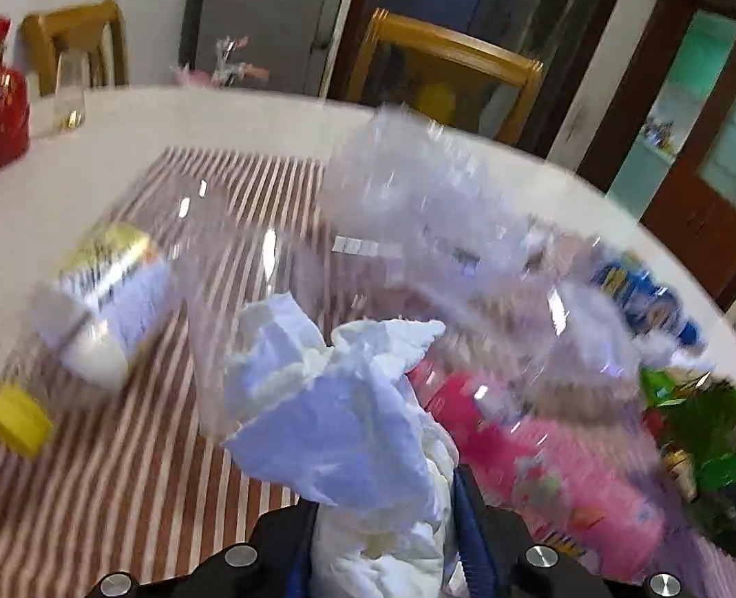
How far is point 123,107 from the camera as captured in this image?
1.736ft

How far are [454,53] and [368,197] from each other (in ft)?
2.528

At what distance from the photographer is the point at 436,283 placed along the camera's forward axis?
25.7 centimetres

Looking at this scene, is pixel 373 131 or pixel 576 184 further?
pixel 576 184

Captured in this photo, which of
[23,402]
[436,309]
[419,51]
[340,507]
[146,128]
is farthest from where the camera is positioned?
[419,51]

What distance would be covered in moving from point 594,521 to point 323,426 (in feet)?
0.422

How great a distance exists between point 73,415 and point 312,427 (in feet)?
0.511

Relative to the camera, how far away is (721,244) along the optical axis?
1.479 metres

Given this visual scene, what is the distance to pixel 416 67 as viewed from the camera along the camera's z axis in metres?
0.848

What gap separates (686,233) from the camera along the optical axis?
67.55 inches

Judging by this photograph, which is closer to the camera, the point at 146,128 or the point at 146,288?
the point at 146,288

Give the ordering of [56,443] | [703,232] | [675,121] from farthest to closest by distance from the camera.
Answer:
[675,121]
[703,232]
[56,443]

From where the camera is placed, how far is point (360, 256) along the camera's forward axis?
232mm

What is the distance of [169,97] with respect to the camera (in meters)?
0.585

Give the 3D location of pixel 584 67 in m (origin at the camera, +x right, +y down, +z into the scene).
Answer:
(1.361, -1.586, 2.229)

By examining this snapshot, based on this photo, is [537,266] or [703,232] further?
[703,232]

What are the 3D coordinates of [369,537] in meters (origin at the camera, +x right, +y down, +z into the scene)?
(0.000, 0.053, 0.085)

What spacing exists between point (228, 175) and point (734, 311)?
2005mm

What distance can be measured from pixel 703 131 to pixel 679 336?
2228mm

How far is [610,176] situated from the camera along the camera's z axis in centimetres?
267.6

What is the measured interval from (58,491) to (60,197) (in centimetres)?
29.4

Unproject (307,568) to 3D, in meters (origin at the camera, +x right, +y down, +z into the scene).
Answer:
(-0.014, 0.058, 0.078)

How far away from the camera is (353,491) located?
86mm
